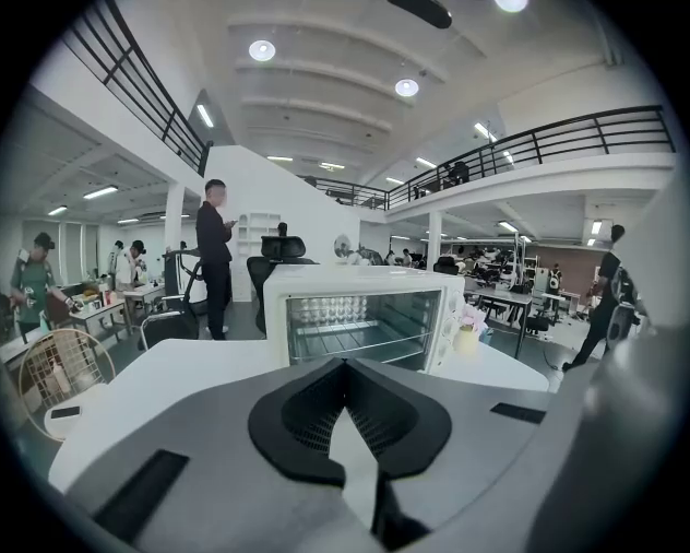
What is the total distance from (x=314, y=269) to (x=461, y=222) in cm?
660.2

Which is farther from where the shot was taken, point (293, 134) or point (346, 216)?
point (293, 134)

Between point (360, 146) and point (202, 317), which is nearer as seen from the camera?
point (202, 317)

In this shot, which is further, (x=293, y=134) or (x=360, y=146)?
(x=360, y=146)

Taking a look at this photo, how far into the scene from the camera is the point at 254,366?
41.4cm

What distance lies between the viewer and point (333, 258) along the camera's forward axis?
14.281 feet

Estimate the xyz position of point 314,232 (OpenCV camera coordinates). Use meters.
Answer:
(-0.752, -1.111, 4.024)

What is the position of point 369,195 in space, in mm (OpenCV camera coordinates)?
(1056, -3504, 6640)

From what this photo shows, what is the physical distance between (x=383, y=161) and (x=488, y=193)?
5273mm

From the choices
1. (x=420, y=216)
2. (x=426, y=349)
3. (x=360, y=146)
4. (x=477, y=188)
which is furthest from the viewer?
(x=360, y=146)

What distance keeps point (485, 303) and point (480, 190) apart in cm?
249.5

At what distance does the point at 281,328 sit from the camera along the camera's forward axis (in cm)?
22.7

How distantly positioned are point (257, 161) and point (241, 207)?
1.23 meters

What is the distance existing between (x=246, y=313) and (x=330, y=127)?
23.564 ft

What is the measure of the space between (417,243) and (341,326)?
987.7 centimetres

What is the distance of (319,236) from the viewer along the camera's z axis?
4.10 m

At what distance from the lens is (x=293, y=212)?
3.73 metres

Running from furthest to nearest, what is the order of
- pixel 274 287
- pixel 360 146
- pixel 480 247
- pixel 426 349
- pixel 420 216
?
pixel 360 146 → pixel 420 216 → pixel 480 247 → pixel 426 349 → pixel 274 287

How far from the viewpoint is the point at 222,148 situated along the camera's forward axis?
289.4 centimetres

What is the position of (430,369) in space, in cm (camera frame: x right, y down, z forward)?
(22.2, 24.2, 36.7)

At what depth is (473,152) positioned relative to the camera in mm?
2805

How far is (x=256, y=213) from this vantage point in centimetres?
337.8

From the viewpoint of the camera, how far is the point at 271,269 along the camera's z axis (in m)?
1.12
